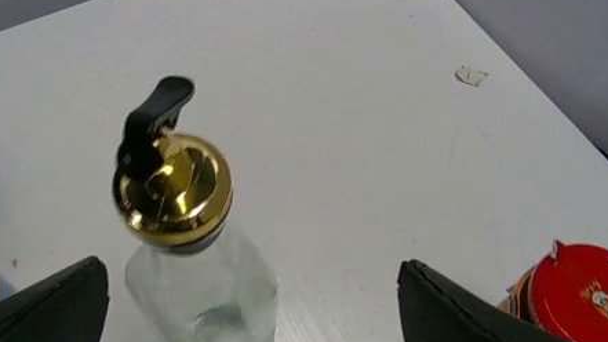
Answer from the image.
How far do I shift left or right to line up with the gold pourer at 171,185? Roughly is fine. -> left 0.02 meters
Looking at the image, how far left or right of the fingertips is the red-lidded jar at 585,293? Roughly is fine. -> right 0.17 meters
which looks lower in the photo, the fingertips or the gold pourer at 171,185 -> the fingertips
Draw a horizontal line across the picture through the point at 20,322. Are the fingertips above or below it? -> above
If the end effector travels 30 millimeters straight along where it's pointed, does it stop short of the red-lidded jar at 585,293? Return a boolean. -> true
